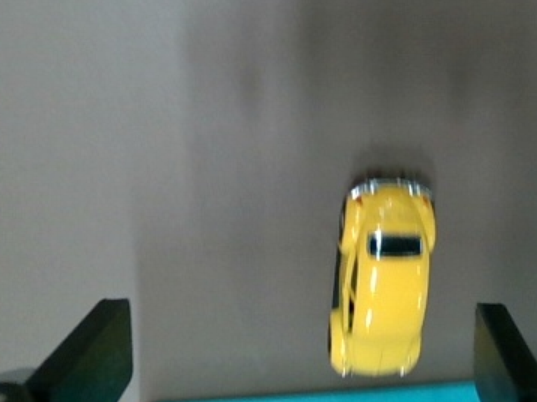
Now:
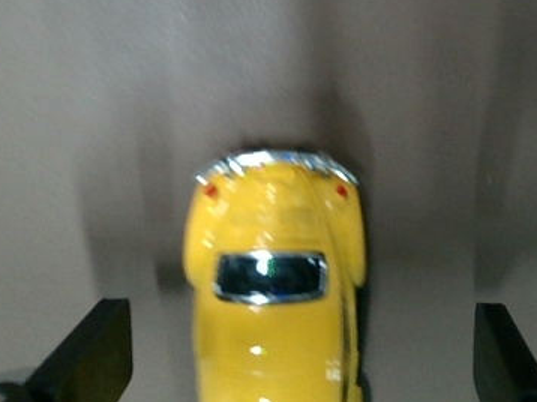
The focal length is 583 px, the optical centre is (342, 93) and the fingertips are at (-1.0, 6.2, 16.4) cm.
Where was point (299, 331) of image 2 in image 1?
[407, 276]
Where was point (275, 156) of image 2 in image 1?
[390, 181]
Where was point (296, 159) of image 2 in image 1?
[400, 182]
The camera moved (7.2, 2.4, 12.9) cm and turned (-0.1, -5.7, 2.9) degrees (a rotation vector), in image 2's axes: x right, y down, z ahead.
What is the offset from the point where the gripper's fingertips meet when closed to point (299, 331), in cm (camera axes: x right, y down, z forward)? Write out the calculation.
Same point in image 1: (407, 276)
Lens distortion: small
Without the rotation = (407, 276) rotated by (0.1, 5.7, -2.9) degrees = (476, 273)
Shift in x = 476 - 299 = 177 px
Pixels from centre = 476 - 342 = 134 px
Depth = (focal length * move right - pixels from centre * move ahead) / shift = (583 * 7.2 - 134 * 12.9) / 177 = (4197.6 - 1728.6) / 177 = 2469 / 177 = 13.9 cm
Right of the camera = (x - centre x) * depth / focal length = (299 - 342) * 13.9 / 583 = -1.0 cm
Down from the camera = (y - centre y) * depth / focal length = (331 - 93) * 13.9 / 583 = 5.7 cm
From the fingertips = (right, down, depth) - fingertips = (-1.0, 5.7, 13.9) - (-1.0, 6.2, 16.4) = (0.0, -0.5, -2.5) cm
If I closed now, would that point be between the fingertips? yes
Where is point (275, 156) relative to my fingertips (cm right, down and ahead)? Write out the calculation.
Same point in image 1: (390, 181)
Lens distortion: small
Without the rotation = (390, 181) rotated by (0.1, 5.7, -2.9) degrees = (453, 177)
Shift in x = 453 - 275 = 178 px
Pixels from centre = 453 - 342 = 111 px
Depth = (focal length * move right - pixels from centre * move ahead) / shift = (583 * 7.2 - 111 * 12.9) / 178 = (4197.6 - 1431.9) / 178 = 2765.7 / 178 = 15.5 cm
Right of the camera = (x - centre x) * depth / focal length = (275 - 342) * 15.5 / 583 = -1.8 cm
Down from the camera = (y - centre y) * depth / focal length = (156 - 93) * 15.5 / 583 = 1.7 cm
From the fingertips = (right, down, depth) - fingertips = (-1.8, 1.7, 15.5) - (-1.0, 6.2, 16.4) = (-0.8, -4.5, -0.9) cm
If I closed now, would that point be between the fingertips? no
